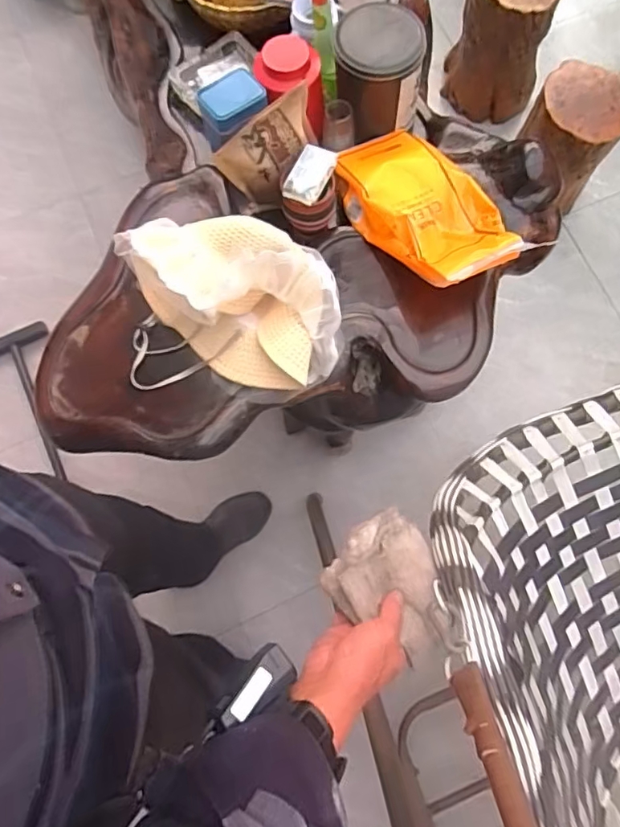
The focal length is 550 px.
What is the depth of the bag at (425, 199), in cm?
78.3
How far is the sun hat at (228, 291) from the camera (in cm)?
70.6
